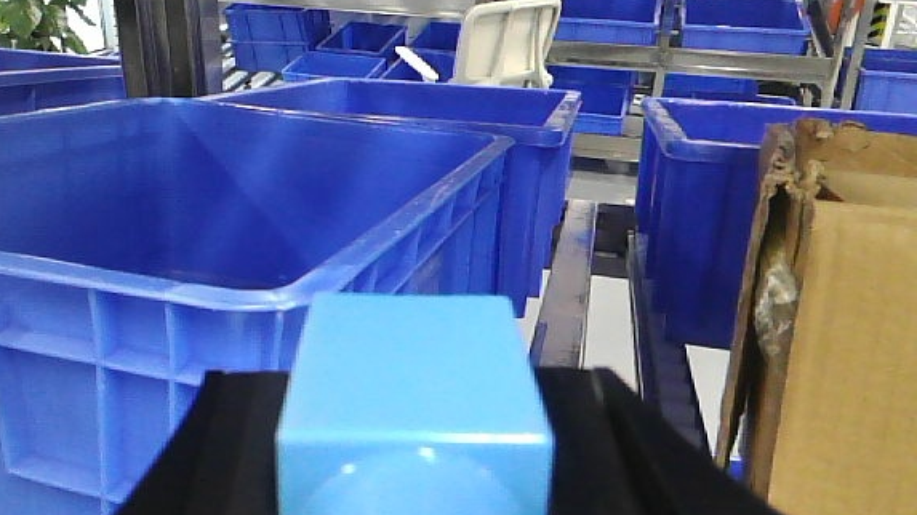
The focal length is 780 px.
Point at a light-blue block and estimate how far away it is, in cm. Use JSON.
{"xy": [416, 445], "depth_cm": 8.4}
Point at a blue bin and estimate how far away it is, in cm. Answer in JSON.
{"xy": [111, 253], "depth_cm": 63.6}
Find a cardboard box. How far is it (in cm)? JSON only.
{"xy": [823, 373], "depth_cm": 30.8}
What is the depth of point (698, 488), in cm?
7.9
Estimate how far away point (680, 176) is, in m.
0.624
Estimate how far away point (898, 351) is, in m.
0.298
